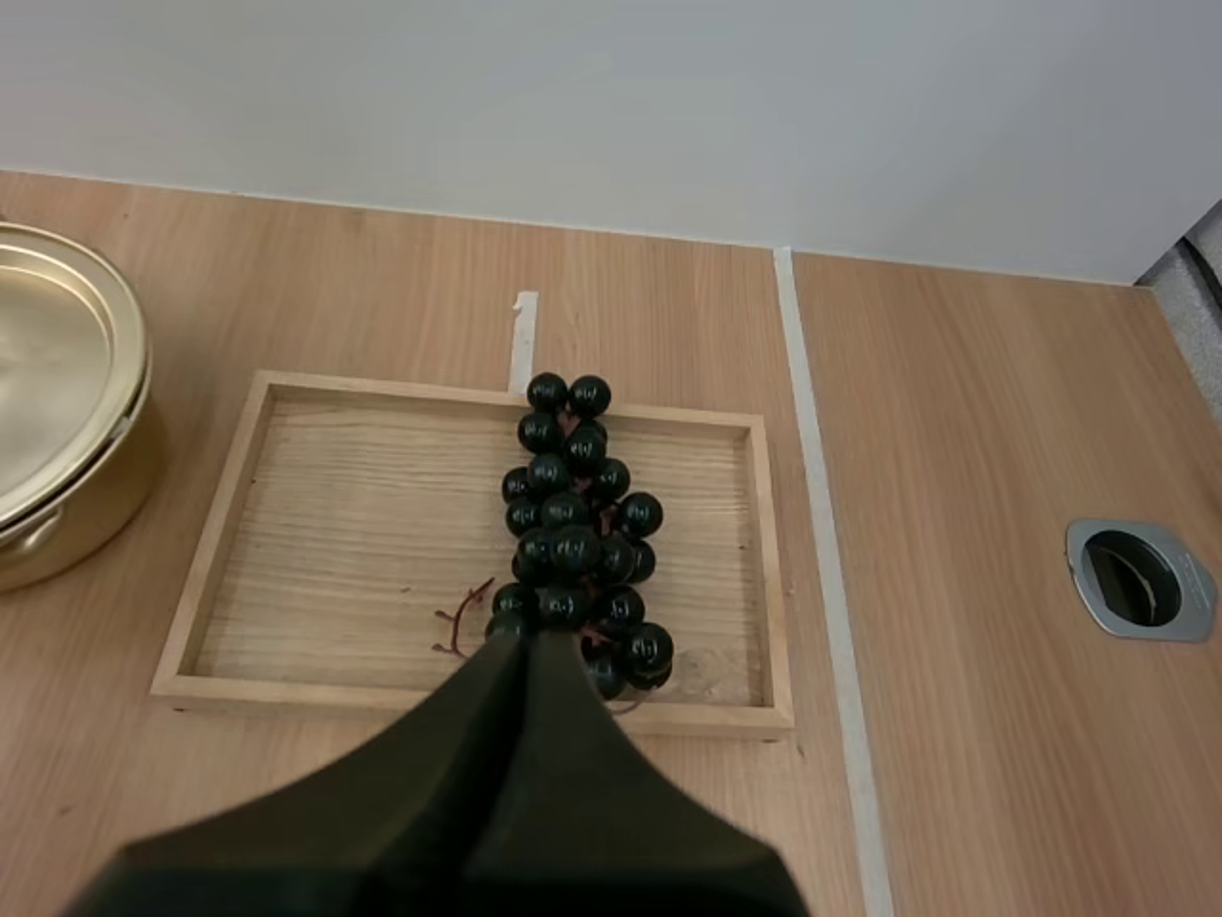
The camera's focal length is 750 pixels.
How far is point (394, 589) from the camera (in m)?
0.34
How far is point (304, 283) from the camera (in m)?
0.43
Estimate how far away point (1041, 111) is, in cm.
40.6
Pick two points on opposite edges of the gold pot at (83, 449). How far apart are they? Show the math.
Physical size ≈ 13.9 cm
Edges: (82, 247), (82, 558)
Size in pixels = 558 − 247 = 311 px
